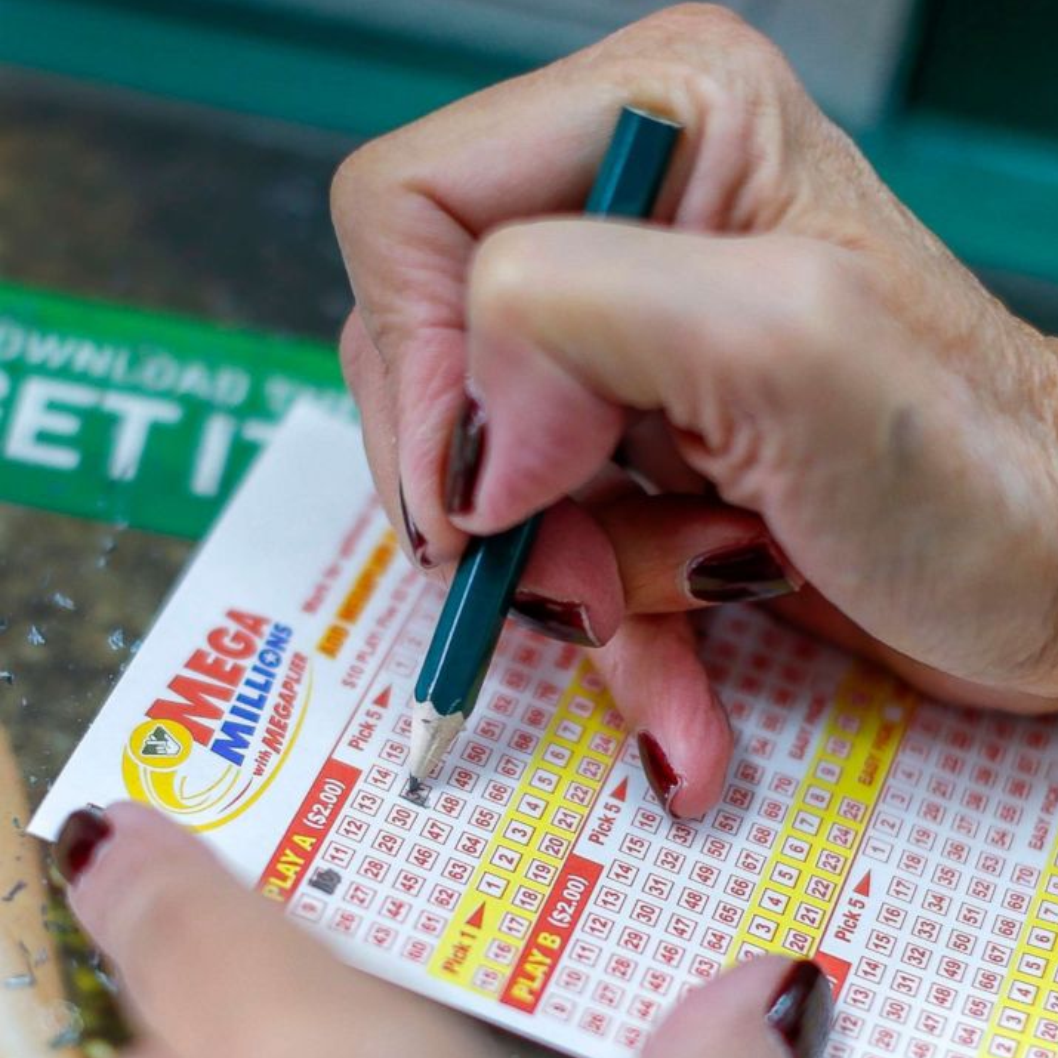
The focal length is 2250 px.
| 3D dist the spot at pixel x=434, y=33 to the green pencil @ x=509, y=546 | 13.2 cm |
| viewer distance to the green pencil @ x=509, y=546 | 27.3 cm |
| camera range gap the spot at pixel x=434, y=33 over the spot at pixel x=505, y=354 | 12.0 cm |
| the spot at pixel x=505, y=354–the spot at pixel x=870, y=827 distance | 7.9 cm |
